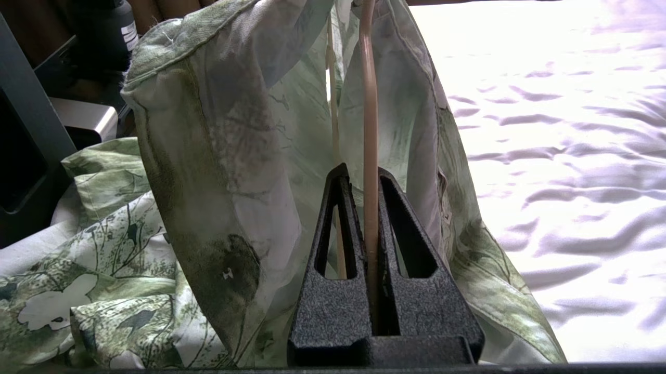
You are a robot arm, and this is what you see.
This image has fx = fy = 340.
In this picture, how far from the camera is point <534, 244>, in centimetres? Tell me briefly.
Somewhere near 30.4 cm.
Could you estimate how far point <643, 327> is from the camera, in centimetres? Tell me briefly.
Looks like 24.5 cm.
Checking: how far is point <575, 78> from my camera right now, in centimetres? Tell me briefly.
Depth: 49.3 cm.
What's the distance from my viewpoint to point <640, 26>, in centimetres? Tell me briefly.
Around 58.3 cm.
